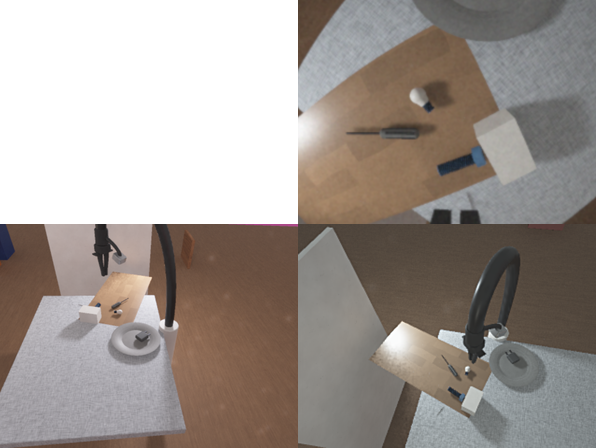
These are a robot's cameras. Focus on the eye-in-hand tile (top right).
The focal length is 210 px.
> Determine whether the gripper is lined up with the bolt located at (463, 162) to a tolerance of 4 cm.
No
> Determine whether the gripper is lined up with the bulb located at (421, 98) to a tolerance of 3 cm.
No
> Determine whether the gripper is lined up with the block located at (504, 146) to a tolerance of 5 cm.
No
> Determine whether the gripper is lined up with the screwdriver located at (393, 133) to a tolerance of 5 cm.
No
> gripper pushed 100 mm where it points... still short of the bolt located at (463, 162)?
Yes
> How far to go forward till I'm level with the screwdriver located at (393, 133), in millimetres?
Approximately 191 mm
